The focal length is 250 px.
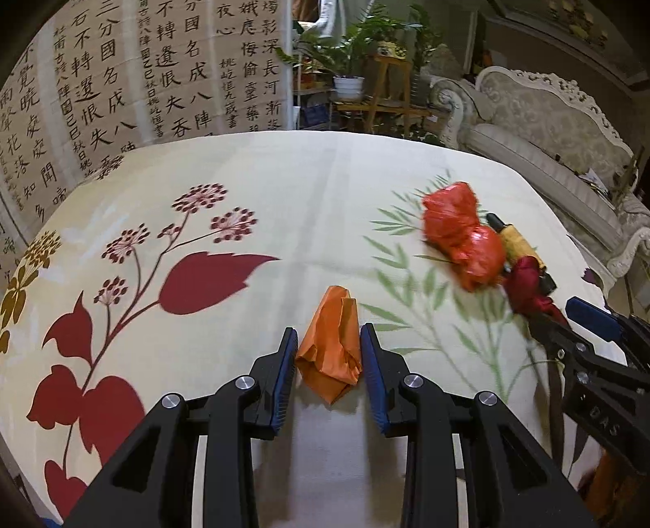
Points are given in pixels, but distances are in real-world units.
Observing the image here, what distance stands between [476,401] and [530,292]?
0.377ft

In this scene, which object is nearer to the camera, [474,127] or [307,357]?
[307,357]

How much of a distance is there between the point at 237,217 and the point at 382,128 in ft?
4.421

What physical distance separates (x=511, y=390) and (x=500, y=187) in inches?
10.83

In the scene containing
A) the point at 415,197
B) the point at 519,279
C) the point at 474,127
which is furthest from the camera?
the point at 474,127

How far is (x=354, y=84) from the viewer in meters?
1.010

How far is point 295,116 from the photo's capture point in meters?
1.025

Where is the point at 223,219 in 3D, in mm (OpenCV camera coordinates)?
(-85, -38, 198)

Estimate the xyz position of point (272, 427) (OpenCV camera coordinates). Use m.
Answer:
(-0.016, 0.048, 0.061)

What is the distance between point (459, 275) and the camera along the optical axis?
6.43 inches

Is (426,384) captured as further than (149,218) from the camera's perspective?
No

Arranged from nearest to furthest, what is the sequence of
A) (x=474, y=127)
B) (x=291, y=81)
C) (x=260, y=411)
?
(x=260, y=411) < (x=291, y=81) < (x=474, y=127)

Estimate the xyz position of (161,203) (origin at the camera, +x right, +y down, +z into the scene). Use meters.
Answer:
(-0.172, -0.065, 0.219)

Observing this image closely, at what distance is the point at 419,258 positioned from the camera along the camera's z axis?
0.569ft

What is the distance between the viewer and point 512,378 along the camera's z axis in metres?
0.110

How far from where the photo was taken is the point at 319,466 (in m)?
0.086

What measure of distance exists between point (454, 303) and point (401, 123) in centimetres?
141.1

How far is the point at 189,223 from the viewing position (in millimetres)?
195

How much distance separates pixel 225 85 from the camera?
72.5cm

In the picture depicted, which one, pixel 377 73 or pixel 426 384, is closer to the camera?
pixel 426 384

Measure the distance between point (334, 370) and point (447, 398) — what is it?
0.049 meters

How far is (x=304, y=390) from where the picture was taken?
11.1 centimetres

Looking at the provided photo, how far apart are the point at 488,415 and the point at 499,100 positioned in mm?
2341
